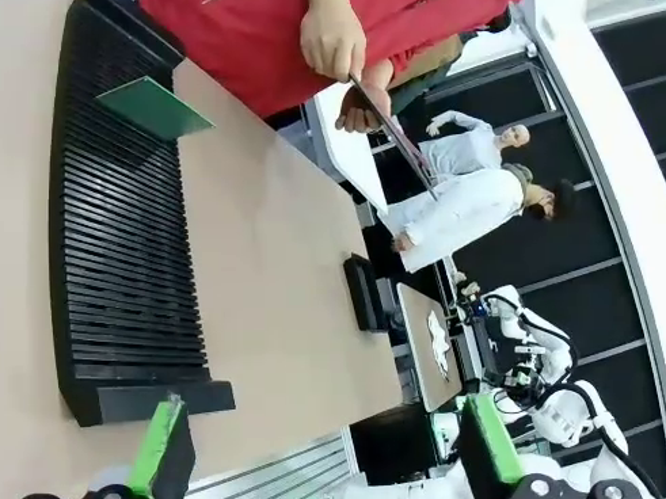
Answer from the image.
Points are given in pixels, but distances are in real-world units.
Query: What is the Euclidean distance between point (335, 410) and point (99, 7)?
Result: 0.71 m.
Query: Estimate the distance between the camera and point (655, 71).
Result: 4.29 m.
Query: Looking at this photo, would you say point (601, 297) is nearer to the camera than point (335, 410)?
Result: Nope.
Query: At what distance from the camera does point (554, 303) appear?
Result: 4.61 m.
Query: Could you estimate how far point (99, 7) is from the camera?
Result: 0.48 m.
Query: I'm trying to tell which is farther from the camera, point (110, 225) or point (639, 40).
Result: Point (639, 40).
